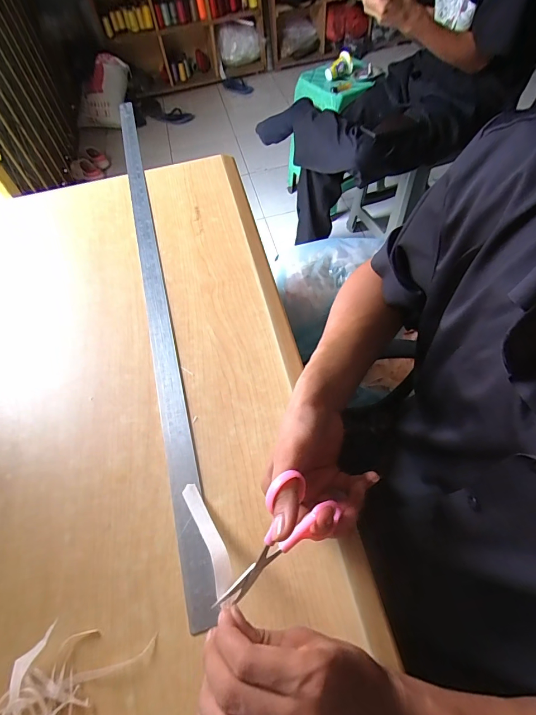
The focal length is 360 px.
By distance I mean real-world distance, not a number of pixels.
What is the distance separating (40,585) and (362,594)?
0.28 meters

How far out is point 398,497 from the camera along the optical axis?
1.296 ft

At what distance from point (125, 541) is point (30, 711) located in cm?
12.5

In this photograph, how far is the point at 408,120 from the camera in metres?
0.99

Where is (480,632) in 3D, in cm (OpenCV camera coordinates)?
(17.9, 23.1, 30.4)

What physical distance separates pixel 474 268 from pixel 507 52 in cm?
104.0

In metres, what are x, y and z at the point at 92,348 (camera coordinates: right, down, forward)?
(-0.223, -0.012, 0.460)

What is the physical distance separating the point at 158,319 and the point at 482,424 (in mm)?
379

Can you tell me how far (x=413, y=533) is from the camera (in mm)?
356

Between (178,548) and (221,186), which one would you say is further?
(221,186)

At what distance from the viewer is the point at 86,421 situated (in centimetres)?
40.7

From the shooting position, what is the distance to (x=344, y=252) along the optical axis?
2.972 feet

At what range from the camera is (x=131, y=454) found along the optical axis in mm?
379

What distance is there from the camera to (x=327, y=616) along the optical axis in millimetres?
296

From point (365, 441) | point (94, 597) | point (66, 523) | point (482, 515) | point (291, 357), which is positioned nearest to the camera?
point (482, 515)

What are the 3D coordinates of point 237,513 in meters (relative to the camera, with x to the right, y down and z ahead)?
(-0.029, 0.147, 0.342)

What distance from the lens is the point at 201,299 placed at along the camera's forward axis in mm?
492

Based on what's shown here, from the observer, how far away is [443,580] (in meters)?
0.32

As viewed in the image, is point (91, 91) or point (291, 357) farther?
point (91, 91)

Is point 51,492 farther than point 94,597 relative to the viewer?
Yes

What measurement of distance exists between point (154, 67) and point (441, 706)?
282.9cm

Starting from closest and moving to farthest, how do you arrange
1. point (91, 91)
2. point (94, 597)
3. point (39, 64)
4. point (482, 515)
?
1. point (482, 515)
2. point (94, 597)
3. point (39, 64)
4. point (91, 91)

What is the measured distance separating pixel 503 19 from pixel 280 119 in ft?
2.02
